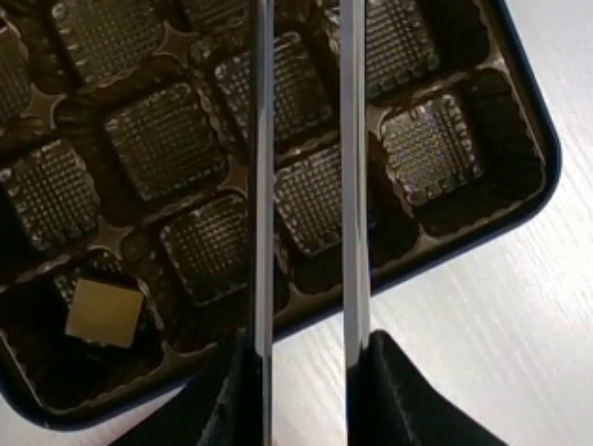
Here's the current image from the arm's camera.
Of the box seen at (507,206) and the spot at (420,21), the camera is closer to the box seen at (507,206).
The photo places the spot at (129,424) at a depth of 28.1 centimetres.
From the look of it, the spot at (89,297) is 25.5 centimetres from the camera.
Relative to the camera, the spot at (439,99) sits at a depth of 26.6 centimetres.
The spot at (335,248) appears at a camera distance of 26.6 centimetres.
The camera sees the spot at (486,146) at a depth of 26.0 centimetres.
